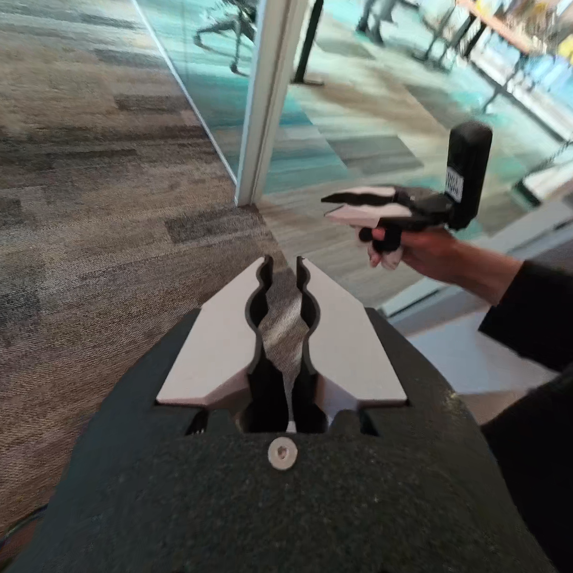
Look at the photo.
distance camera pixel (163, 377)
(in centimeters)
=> 6.9 centimeters
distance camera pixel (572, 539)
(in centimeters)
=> 18.6 centimeters
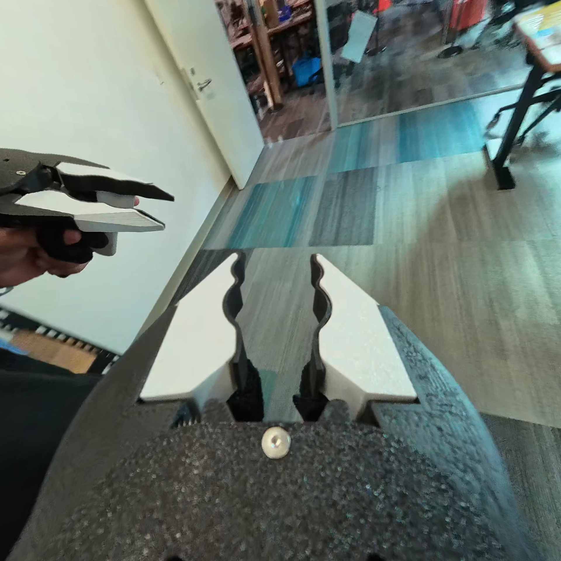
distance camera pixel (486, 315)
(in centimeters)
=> 114.5 centimeters
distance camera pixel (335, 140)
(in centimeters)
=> 255.2 centimeters
